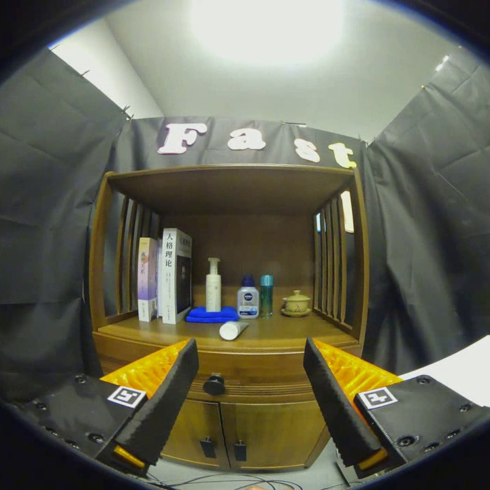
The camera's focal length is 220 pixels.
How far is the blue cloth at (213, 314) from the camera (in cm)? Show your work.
Real size ≈ 13.0 cm
Edges: (186, 315), (237, 314)
Size in pixels = sqrt((237 - 186)^2 + (315 - 314)^2) = 51 px
Depth = focal length * real size / size in pixels = 220 * 13.0 / 51 = 56.1 cm
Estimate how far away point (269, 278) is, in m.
0.61
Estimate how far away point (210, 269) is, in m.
0.62
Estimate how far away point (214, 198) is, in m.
0.56
